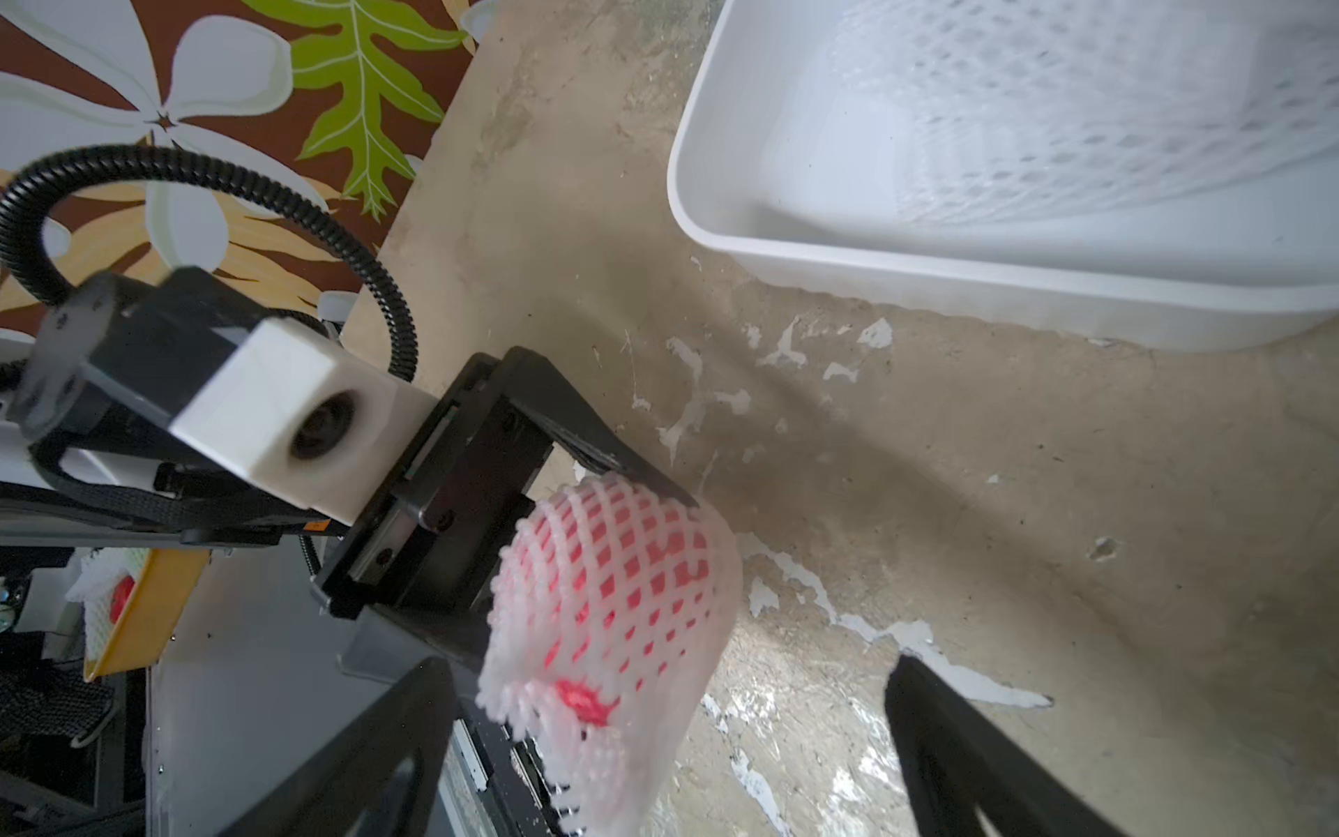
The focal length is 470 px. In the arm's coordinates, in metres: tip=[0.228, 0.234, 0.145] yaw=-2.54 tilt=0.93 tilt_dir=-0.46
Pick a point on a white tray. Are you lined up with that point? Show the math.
White tray: pixel (1211, 251)
Spot straight below the gripper: (841, 632)
Offset right in the picture ≈ 0.138 m
Offset up in the picture ≈ 0.121 m
Picture right, in the arm's axes = (cos(yaw), sin(yaw)) = (cos(-2.54), sin(-2.54)) = (-0.824, -0.566)
Picture up, in the arm's axes = (-sin(yaw), cos(yaw)) = (0.566, -0.824)
Move = offset right × picture right + offset up × picture up = 0.138 × (-0.824, -0.566) + 0.121 × (0.566, -0.824) = (-0.045, -0.178) m
Target = tip + move = (0.228, 0.234) + (-0.045, -0.178) = (0.183, 0.056) m
Length of the move = √((-0.045)² + (-0.178)²) = 0.184 m
Lined up (within 0.02 m)? 0.184 ≥ 0.02, so no
